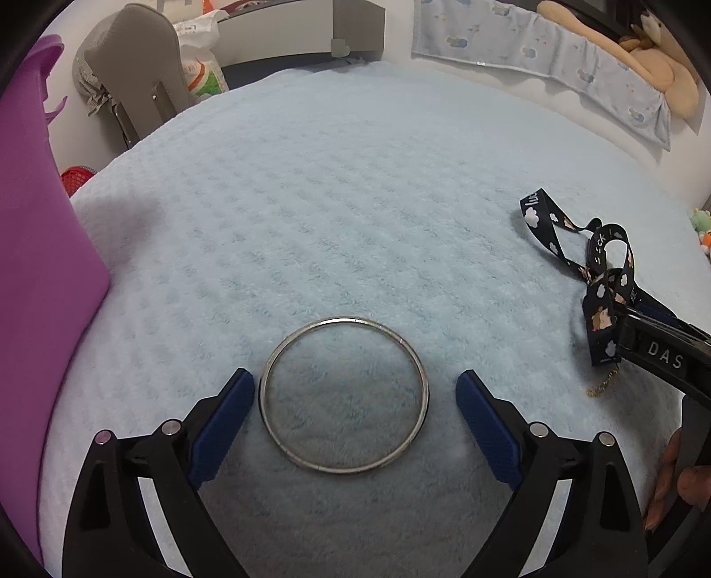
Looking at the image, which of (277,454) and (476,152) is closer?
(277,454)

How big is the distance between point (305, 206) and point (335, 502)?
17.1cm

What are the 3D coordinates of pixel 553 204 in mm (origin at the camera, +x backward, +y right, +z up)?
(-172, 163, 77)

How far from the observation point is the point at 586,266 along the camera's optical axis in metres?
0.151

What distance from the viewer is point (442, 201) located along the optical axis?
0.185 meters

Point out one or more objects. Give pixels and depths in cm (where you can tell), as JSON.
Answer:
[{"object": "blue blanket", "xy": [338, 214], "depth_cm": 17.2}, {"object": "silver bangle", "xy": [345, 396]}]

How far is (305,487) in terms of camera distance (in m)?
0.084

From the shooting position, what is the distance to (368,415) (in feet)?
0.336

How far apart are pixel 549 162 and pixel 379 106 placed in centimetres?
25.8

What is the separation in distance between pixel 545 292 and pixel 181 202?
0.926 ft

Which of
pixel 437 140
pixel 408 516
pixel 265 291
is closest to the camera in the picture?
pixel 408 516

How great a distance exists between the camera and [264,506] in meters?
0.078

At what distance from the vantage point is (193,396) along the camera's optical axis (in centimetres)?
10.2

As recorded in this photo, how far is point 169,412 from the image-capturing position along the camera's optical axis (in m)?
0.096

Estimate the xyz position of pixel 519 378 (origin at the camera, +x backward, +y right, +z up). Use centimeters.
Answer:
(-11.0, 7.9, -3.9)

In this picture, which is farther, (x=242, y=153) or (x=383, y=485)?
(x=242, y=153)

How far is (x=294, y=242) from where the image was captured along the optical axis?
0.156 m
